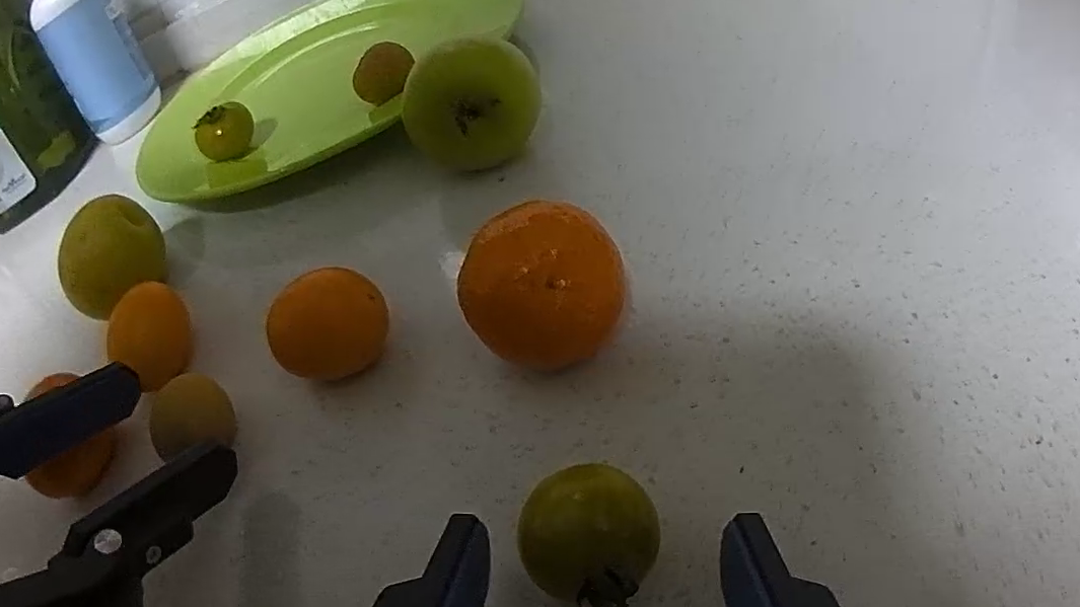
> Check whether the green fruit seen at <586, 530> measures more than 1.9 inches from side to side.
No
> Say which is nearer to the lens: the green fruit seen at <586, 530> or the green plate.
The green fruit
